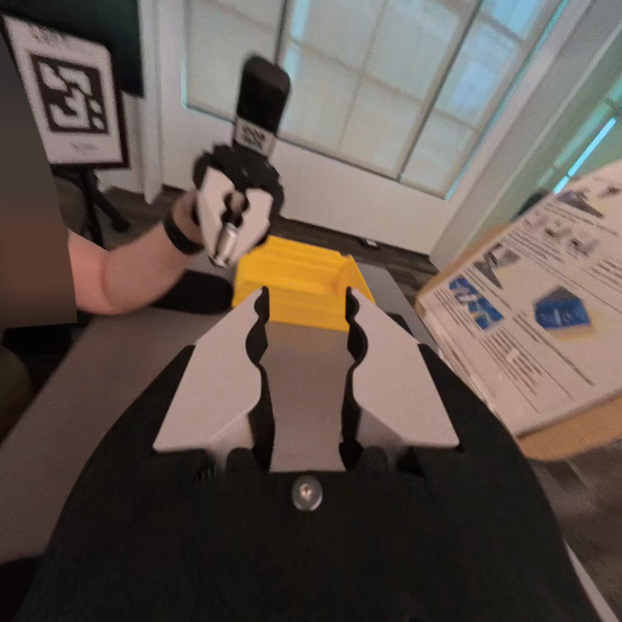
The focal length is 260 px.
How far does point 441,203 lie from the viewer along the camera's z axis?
3.23 meters

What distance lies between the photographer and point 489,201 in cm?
292.4

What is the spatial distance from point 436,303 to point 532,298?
0.489 ft

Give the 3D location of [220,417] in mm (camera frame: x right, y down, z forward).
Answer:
(-24, 28, 68)

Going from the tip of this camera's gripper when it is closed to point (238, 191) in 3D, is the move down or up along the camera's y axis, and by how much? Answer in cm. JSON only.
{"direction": "up", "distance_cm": 11.4}

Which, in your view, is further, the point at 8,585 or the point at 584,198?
the point at 584,198

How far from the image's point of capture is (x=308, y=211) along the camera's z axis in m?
3.02

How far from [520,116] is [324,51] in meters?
2.11

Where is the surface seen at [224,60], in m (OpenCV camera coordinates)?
(-0.726, -2.099, 2.185)

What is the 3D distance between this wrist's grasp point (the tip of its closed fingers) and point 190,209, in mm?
252

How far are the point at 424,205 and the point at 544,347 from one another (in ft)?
10.94

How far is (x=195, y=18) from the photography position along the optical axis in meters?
2.02

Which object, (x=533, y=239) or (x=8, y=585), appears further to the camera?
(x=533, y=239)

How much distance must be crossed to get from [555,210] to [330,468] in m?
0.54

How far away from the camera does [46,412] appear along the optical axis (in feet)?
1.06

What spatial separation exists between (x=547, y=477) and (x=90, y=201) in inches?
93.33

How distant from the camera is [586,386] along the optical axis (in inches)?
12.20

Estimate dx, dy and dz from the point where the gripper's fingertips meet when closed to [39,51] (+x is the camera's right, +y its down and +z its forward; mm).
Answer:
(-583, -547, 409)

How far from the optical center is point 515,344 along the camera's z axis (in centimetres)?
38.4

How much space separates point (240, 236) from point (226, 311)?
0.36 metres

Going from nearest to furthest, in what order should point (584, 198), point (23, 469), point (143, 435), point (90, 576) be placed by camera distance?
point (90, 576) → point (143, 435) → point (23, 469) → point (584, 198)

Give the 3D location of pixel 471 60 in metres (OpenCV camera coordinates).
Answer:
(1.503, -2.345, 2.439)

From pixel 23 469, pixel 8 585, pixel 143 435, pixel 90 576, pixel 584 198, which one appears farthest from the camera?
pixel 584 198

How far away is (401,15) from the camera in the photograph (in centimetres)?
218.2

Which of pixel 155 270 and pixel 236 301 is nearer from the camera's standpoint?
pixel 155 270

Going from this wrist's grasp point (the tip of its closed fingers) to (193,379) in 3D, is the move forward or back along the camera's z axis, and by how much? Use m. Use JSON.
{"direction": "back", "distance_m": 0.074}

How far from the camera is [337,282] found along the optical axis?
2.487ft
